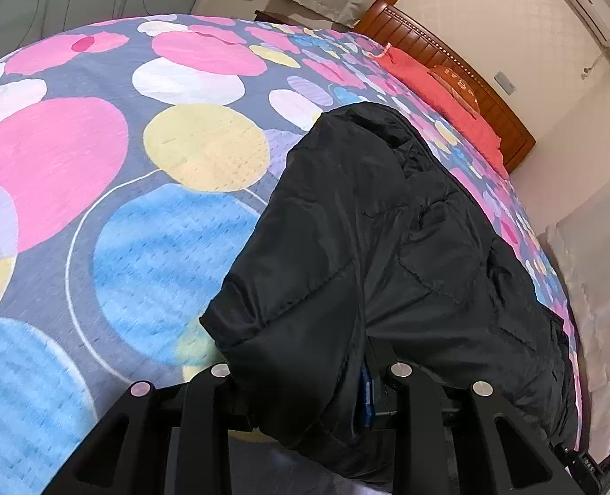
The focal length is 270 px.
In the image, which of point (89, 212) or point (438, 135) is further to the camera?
point (438, 135)

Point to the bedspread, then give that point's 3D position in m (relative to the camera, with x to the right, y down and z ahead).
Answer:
(114, 215), at (-0.106, -0.018, 0.122)

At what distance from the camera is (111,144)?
143mm

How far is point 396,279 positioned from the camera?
0.159m

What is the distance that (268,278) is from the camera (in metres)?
0.099

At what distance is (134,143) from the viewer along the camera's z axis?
15.3cm

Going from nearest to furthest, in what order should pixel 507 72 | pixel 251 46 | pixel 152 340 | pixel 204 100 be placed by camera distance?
pixel 152 340 < pixel 204 100 < pixel 251 46 < pixel 507 72

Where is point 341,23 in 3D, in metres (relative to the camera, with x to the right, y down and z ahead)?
(0.226, -1.510, 1.335)

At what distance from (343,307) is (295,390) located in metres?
0.038

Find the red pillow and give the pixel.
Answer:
(444, 100)

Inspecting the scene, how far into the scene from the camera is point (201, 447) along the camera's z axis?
4.3 cm

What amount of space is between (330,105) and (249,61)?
0.455 feet

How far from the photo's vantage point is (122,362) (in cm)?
9.0

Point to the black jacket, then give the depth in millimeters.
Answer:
(382, 250), 161 millimeters

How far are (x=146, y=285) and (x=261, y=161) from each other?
134 millimetres

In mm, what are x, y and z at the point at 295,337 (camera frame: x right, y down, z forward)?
(-3, 29, 85)

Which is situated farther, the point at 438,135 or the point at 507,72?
the point at 507,72

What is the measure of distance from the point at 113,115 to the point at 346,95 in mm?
397

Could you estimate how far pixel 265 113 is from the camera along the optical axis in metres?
0.249

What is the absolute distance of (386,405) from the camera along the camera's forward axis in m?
0.062
